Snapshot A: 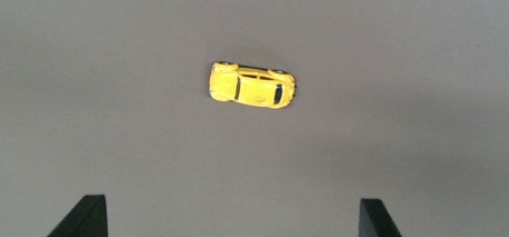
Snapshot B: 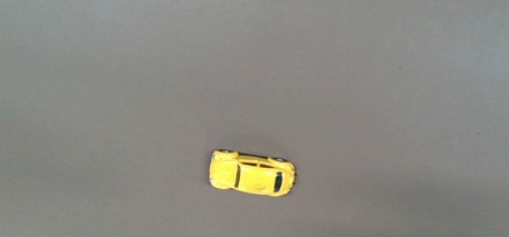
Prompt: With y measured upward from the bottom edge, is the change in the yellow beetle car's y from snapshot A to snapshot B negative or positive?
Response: negative

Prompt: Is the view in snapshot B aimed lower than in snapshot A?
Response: no

